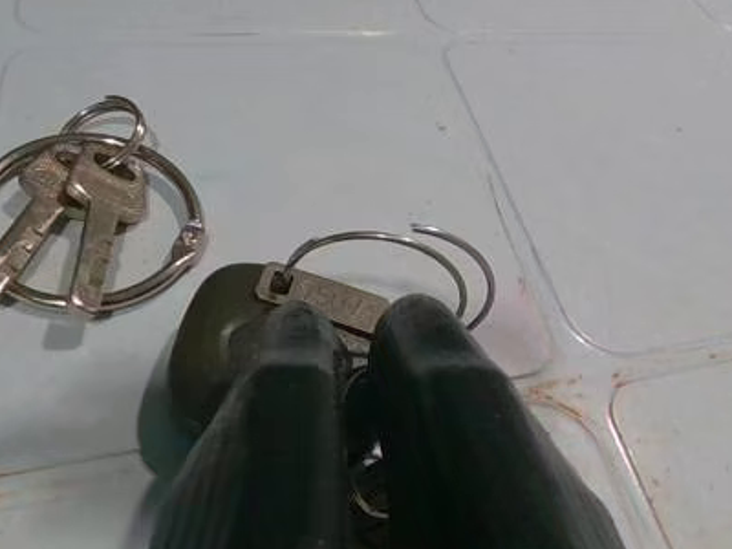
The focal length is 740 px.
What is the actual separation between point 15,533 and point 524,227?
0.363ft

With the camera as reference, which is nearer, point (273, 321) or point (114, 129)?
point (273, 321)

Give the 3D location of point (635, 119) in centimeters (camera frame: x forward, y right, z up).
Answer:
(20.0, 6.9, 4.0)

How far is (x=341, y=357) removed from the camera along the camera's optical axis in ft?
0.328

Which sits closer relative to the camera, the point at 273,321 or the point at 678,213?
the point at 273,321

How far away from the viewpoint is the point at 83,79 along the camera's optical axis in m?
0.156

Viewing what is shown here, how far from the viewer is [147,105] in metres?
0.155

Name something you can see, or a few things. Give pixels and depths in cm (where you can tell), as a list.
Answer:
- dark fob (207, 341): 11.7 cm
- open wire ring (398, 258)

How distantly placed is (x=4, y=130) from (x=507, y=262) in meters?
0.101

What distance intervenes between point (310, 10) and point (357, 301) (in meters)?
0.101

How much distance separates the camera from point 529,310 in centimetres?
14.2

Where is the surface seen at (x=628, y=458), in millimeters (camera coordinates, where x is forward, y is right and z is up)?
(124, 42, -30)

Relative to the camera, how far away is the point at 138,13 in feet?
0.586

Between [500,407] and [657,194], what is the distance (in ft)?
0.396

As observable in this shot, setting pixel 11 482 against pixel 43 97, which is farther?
pixel 43 97

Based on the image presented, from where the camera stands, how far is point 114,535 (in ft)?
0.310

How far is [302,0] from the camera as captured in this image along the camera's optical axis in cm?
20.2

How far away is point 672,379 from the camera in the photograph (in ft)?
0.454
